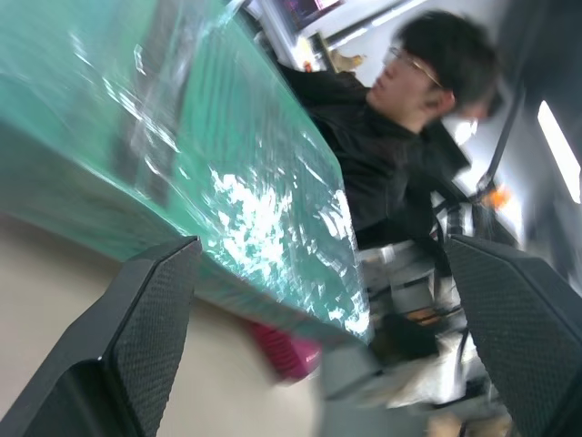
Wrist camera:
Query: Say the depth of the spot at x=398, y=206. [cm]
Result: 87.1 centimeters.
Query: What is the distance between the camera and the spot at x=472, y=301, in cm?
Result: 9.0 centimeters.
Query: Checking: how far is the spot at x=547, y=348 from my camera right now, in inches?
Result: 2.5 inches.
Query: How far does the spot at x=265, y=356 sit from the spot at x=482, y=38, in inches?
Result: 33.8 inches.
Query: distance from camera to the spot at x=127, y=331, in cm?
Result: 6.0 centimeters.
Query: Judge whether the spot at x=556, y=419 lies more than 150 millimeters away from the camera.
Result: No.
